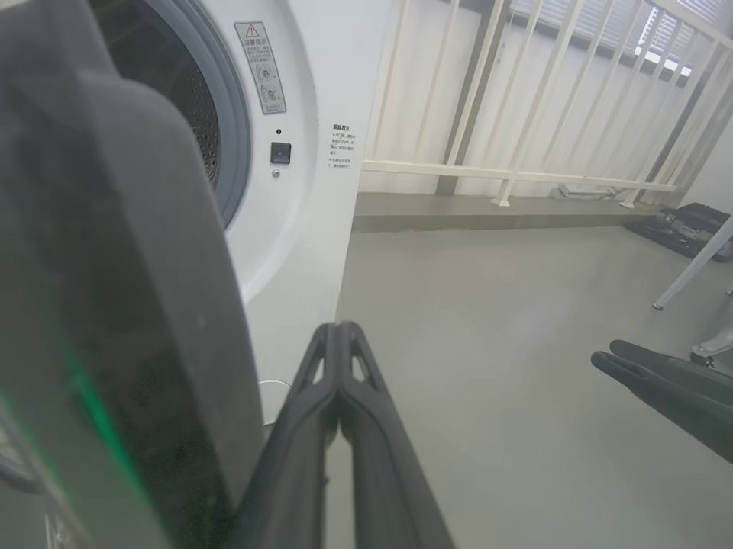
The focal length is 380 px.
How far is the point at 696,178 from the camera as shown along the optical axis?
2.104m

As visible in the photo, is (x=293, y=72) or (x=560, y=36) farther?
(x=560, y=36)

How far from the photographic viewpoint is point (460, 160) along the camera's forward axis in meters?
1.553

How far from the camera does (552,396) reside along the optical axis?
834 mm

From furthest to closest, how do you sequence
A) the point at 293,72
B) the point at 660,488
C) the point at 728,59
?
the point at 728,59, the point at 660,488, the point at 293,72

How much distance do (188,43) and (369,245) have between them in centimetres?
103.6

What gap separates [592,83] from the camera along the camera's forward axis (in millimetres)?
1513

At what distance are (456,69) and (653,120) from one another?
111.4 cm

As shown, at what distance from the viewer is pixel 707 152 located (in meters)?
2.035

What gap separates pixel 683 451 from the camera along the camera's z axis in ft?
2.497

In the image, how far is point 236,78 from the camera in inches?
13.34

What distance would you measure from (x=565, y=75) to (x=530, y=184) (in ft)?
1.500

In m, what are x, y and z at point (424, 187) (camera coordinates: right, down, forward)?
(0.252, -0.383, 1.663)

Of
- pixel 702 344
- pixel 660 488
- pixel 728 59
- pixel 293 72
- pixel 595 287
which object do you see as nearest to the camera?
pixel 293 72

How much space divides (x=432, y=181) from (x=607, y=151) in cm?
85.5

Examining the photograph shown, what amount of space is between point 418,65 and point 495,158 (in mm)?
515

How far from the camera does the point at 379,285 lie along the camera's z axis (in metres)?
1.105

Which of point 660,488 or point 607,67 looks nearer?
point 660,488

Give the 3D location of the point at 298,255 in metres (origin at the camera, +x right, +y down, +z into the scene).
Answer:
(-0.083, -0.023, 0.456)

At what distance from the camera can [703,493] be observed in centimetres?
68.2

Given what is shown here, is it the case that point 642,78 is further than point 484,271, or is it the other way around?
point 642,78

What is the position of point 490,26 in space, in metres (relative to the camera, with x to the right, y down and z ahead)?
(0.414, -0.829, 1.236)

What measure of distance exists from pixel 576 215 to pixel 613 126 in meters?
0.431
